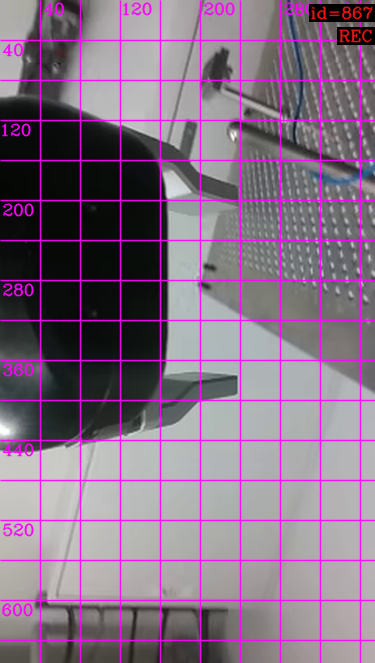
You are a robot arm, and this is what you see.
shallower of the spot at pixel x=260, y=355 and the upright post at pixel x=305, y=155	The upright post at pixel x=305, y=155.
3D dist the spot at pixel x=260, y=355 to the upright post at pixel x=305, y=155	1.09 meters.
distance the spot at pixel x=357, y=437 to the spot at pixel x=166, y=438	0.54 meters.
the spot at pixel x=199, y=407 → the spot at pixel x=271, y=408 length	0.22 meters.
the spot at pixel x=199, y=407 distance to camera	1.33 meters.
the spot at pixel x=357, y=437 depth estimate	1.34 meters.
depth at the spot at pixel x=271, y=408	1.40 meters.
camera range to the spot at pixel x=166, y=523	1.40 meters.
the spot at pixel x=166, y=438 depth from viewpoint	1.33 meters.
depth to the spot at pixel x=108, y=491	1.32 meters.
